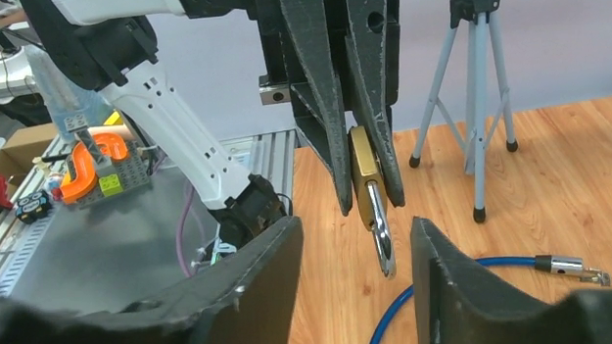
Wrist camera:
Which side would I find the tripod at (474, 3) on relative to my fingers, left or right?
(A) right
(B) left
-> (A)
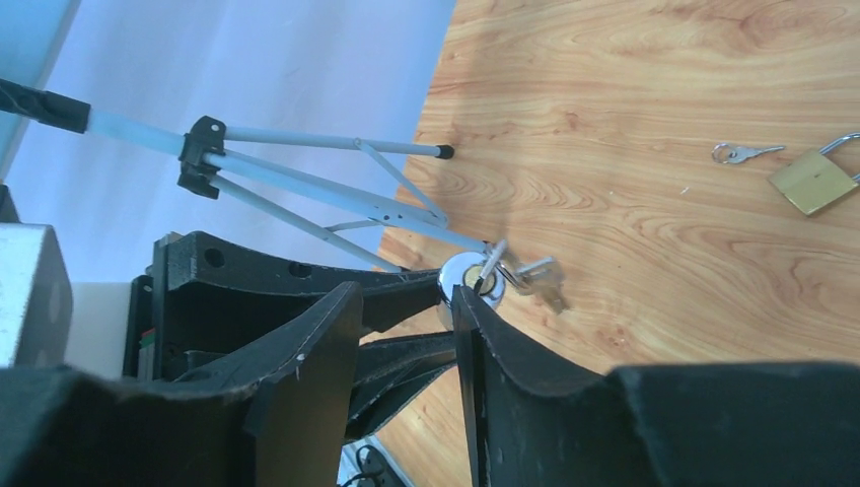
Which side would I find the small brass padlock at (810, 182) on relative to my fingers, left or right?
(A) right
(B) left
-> (A)
